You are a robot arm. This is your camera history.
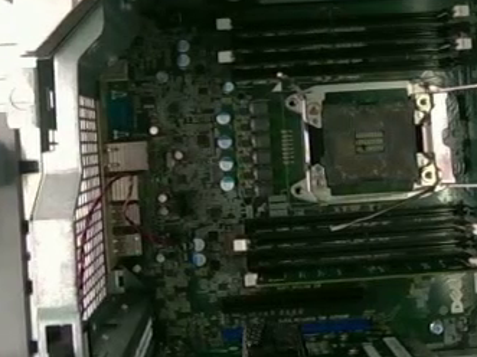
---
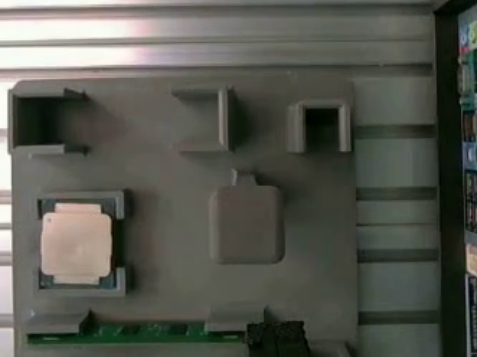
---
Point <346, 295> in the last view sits 369 millimetres from the camera.
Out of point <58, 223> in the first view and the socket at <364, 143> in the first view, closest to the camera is point <58, 223> in the first view.
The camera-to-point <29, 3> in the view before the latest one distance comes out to 210 millimetres.
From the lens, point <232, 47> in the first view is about 352 millimetres away.
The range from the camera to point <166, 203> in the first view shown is 361 millimetres.
